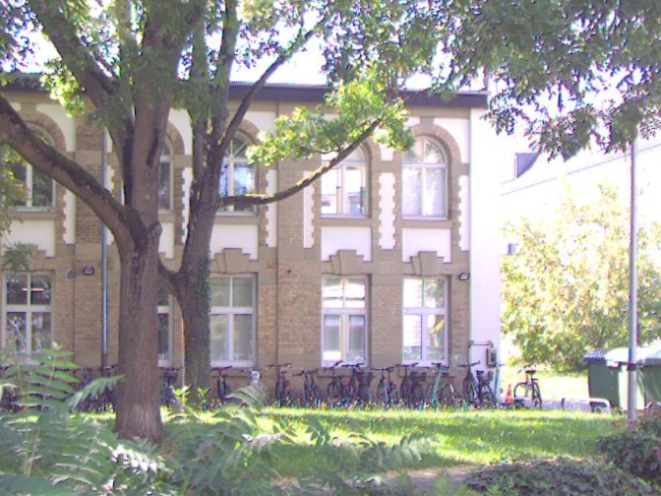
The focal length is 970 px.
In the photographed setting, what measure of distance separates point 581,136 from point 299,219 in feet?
48.8

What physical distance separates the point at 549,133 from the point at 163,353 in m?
15.6

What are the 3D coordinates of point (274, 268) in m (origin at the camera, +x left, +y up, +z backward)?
(1.44, -0.50, -24.16)

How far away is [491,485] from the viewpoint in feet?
17.9

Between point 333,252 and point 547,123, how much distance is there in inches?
563

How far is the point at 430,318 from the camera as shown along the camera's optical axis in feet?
84.9

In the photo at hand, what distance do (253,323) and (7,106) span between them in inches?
605

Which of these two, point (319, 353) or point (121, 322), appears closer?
point (121, 322)

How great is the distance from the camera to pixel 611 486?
5.56 metres

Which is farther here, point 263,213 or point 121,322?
point 263,213

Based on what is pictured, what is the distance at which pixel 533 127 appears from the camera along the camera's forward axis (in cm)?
1069

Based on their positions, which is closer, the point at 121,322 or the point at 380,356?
the point at 121,322

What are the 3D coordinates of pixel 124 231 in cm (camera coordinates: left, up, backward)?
(230, 18, -1061)

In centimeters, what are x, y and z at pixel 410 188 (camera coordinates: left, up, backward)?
(-199, 144, -2581)

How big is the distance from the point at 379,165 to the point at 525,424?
1209 centimetres

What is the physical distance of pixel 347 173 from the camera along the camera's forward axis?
101 feet

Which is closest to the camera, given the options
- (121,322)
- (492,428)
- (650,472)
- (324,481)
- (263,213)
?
(324,481)

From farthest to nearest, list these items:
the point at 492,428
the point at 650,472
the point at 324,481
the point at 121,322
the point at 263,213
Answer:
the point at 263,213 → the point at 492,428 → the point at 121,322 → the point at 650,472 → the point at 324,481

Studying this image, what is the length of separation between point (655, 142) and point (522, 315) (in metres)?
20.6

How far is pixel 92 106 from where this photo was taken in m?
7.63

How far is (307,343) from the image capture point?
957 inches

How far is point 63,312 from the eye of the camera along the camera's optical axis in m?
22.8

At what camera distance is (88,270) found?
75.4 feet
